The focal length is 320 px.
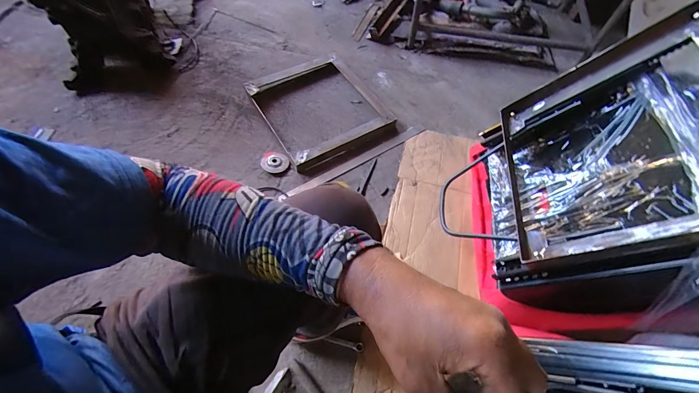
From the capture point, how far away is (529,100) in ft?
2.475

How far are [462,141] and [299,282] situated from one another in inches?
35.73

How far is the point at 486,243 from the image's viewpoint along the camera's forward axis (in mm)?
760

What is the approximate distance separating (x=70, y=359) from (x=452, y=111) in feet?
3.725

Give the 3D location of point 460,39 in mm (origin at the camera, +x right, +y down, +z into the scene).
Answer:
(448, -630, 1290)

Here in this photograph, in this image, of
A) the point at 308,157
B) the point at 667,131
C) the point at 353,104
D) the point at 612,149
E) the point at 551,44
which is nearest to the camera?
the point at 667,131

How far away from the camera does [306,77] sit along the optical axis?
3.920ft

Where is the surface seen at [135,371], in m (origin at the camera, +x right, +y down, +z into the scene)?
(-0.217, 0.177, 0.326)

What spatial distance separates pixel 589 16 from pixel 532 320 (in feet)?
4.599

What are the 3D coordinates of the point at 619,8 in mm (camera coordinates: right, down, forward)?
(879, -611, 1045)

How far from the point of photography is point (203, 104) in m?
1.145

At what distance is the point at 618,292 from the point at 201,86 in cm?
136.4

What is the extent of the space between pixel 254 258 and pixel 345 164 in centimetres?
75.8

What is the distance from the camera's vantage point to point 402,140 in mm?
1043

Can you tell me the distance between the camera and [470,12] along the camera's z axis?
1299 millimetres

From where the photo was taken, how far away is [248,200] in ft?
0.879

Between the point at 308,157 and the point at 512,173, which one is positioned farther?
the point at 308,157

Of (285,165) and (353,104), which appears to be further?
(353,104)

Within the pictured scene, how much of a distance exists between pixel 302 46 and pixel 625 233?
124.1cm

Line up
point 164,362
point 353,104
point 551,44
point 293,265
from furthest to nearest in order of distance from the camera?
1. point 551,44
2. point 353,104
3. point 164,362
4. point 293,265

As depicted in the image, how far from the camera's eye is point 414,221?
89.8 centimetres

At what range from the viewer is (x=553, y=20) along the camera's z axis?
56.43 inches

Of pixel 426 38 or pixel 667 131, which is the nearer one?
pixel 667 131
